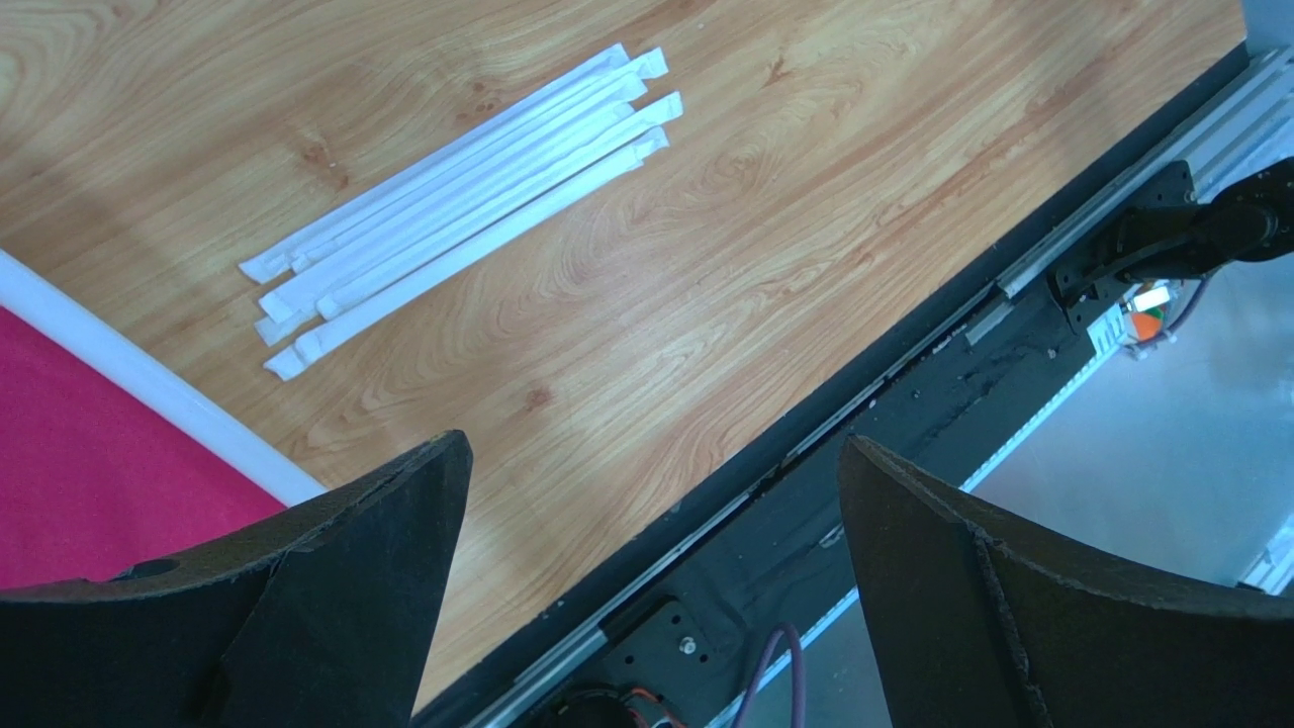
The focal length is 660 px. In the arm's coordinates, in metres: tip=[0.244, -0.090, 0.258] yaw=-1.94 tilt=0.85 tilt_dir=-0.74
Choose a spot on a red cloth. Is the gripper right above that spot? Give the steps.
Red cloth: pixel (118, 493)
Going straight down, the gripper lands at: (488, 361)
Error right in the picture ≈ -0.151 m
Error up in the picture ≈ -0.040 m
Picture right, in the arm's axes = (cos(yaw), sin(yaw)) = (cos(-1.94), sin(-1.94)) = (-0.361, -0.933)
Picture up, in the arm's axes = (-sin(yaw), cos(yaw)) = (0.933, -0.361)
Move = error right × picture right + error up × picture up = -0.151 × (-0.361, -0.933) + (-0.040) × (0.933, -0.361) = (0.017, 0.155) m
Goal = tip + move = (0.244, -0.090) + (0.017, 0.155) = (0.261, 0.065) m
Distance to move = √(0.017² + 0.155²) = 0.156 m
Lined up (within 0.02 m)? 0.156 ≥ 0.02, so no
